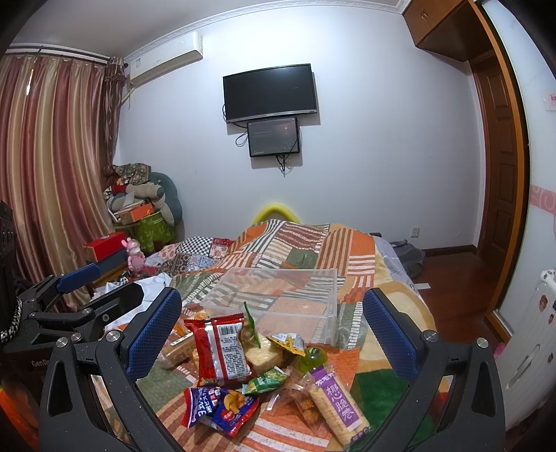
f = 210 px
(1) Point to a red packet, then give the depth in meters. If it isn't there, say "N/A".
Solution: (220,351), 0.27 m
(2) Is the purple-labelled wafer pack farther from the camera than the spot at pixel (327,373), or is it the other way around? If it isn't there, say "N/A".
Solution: the spot at pixel (327,373)
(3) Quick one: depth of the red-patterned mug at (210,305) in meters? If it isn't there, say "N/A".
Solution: N/A
